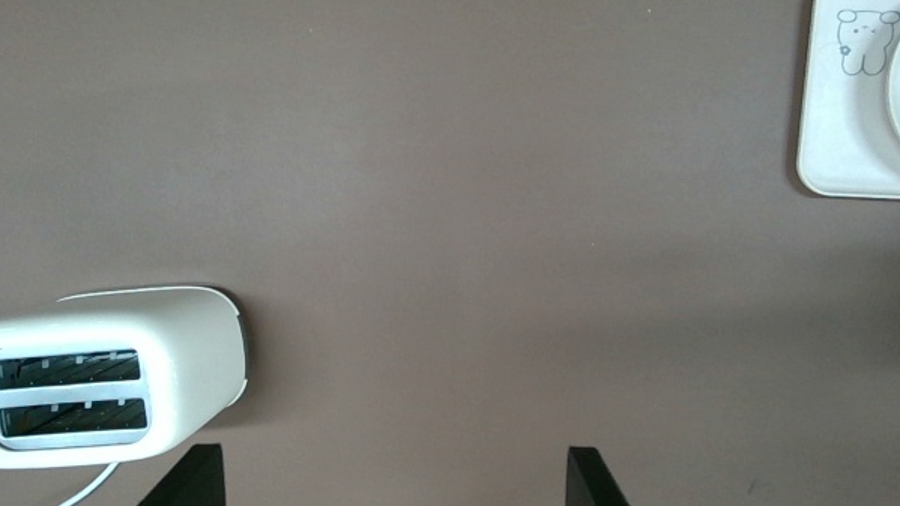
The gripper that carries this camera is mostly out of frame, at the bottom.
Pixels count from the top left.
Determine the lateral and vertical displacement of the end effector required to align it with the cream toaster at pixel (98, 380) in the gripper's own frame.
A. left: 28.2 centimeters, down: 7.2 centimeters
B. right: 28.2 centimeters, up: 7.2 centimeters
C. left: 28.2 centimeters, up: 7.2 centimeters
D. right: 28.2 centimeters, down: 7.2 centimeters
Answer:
A
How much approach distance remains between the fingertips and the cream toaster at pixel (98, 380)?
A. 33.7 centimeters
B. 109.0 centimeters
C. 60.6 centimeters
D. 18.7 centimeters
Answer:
A
